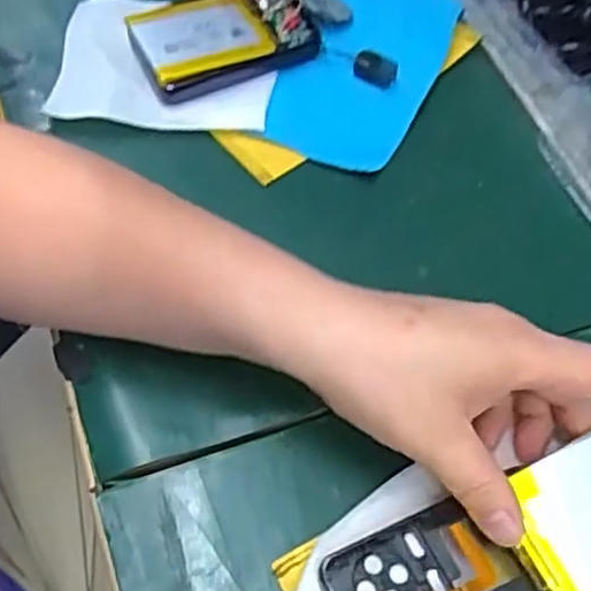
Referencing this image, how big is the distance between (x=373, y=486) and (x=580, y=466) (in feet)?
0.284

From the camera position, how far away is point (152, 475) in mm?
339

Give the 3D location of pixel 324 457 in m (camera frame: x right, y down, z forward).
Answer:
(0.013, 0.077, 0.346)

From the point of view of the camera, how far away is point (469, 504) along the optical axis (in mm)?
299

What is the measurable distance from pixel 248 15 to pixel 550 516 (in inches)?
13.70

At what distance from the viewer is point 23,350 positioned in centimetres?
56.7

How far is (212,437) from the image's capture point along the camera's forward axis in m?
0.347

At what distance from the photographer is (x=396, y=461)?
0.340m

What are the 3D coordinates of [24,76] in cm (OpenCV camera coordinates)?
(-17.6, -14.1, 47.2)

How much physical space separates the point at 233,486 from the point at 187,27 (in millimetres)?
284

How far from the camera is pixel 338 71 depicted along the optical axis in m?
0.467

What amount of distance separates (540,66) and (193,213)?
0.261m

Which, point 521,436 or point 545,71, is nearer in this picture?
point 521,436

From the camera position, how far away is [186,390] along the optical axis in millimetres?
355

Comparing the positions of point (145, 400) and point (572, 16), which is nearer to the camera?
point (145, 400)

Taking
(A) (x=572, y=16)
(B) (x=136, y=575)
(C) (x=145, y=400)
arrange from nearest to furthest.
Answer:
(B) (x=136, y=575) → (C) (x=145, y=400) → (A) (x=572, y=16)

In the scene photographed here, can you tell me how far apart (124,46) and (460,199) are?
229mm

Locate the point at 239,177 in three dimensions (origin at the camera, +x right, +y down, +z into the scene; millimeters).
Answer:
(-34, -67, 433)

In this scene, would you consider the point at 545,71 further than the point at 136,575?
Yes

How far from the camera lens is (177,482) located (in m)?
0.336

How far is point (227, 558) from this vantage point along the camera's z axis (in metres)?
0.318

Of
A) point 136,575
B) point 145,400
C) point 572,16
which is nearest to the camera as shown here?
point 136,575

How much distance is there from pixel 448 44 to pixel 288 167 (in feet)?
0.446
